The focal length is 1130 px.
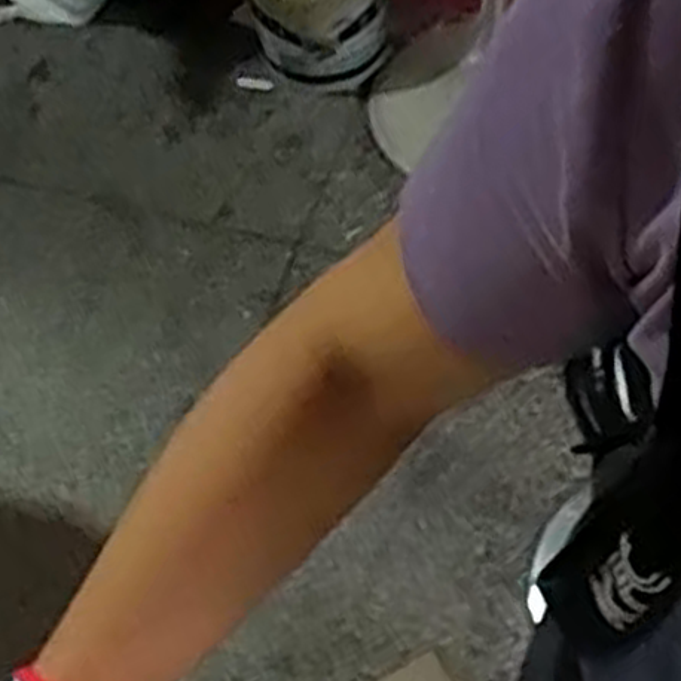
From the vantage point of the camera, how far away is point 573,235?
0.999ft

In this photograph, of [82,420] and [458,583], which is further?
[82,420]

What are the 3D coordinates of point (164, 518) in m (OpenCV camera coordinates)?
(-0.072, 0.073, 0.464)

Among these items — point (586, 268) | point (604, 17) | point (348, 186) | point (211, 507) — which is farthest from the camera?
point (348, 186)

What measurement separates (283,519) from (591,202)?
23.0 centimetres

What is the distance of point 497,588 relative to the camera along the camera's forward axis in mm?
1382

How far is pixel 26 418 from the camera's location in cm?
158.5

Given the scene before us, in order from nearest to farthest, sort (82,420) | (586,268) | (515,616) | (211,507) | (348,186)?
(586,268) < (211,507) < (515,616) < (82,420) < (348,186)

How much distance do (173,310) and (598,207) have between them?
1406mm

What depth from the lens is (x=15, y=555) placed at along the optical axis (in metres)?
1.46

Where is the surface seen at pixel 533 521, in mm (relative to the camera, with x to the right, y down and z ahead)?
(246, 231, 1426)

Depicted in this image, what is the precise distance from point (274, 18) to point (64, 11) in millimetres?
415

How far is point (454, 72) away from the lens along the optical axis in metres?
1.79

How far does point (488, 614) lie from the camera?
53.76 inches

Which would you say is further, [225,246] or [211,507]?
[225,246]

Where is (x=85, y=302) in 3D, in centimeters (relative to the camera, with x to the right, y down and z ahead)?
(-37.2, -5.5, 167.4)

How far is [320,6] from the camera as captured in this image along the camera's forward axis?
1.73 metres

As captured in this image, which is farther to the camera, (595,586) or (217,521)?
(217,521)

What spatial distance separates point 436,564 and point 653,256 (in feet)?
3.94

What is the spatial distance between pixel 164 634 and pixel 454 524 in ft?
3.31

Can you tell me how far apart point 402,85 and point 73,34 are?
0.56m

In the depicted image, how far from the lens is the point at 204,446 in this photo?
1.531 feet

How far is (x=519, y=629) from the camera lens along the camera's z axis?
1.36 meters
